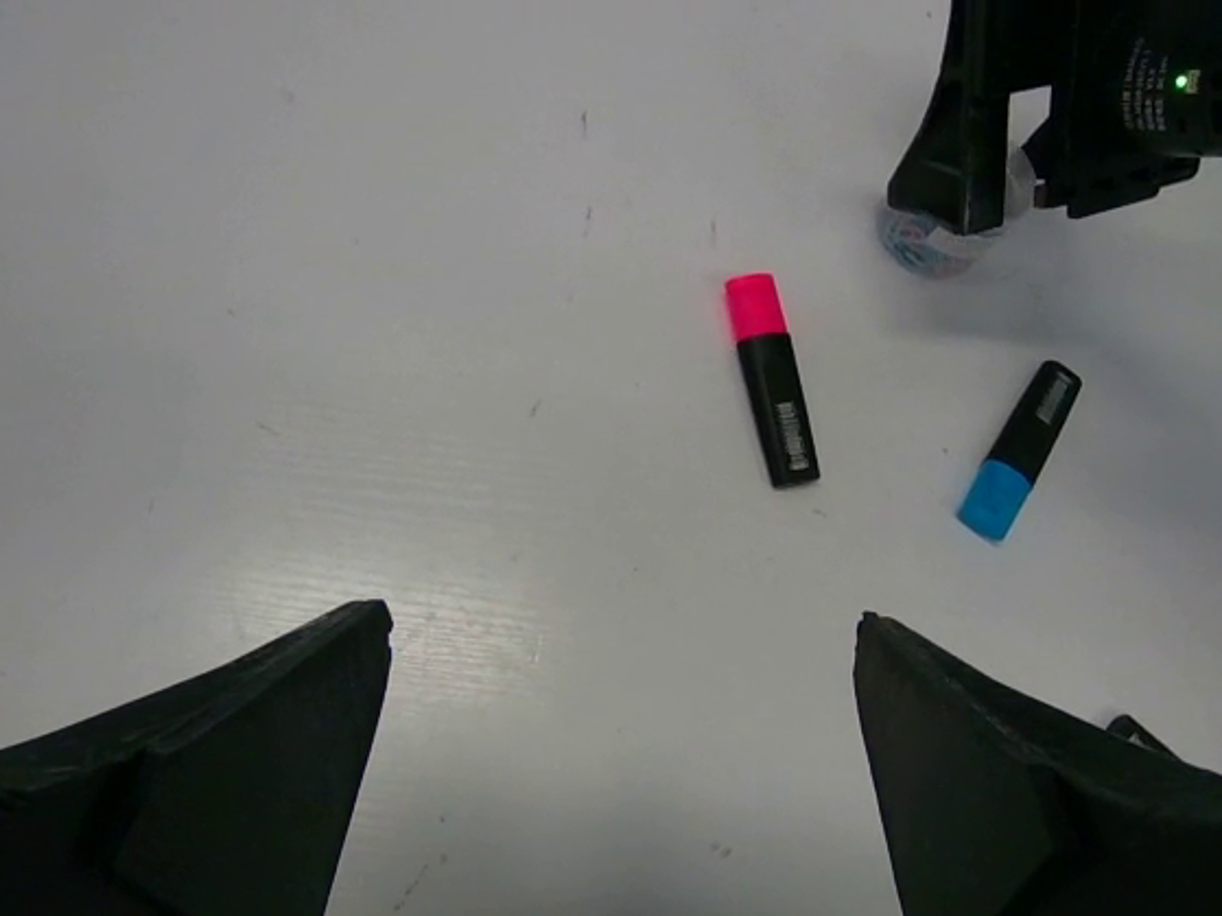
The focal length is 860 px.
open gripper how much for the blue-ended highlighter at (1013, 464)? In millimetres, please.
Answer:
about 27 millimetres
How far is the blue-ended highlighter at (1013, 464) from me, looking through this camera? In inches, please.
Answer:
about 16.5 inches
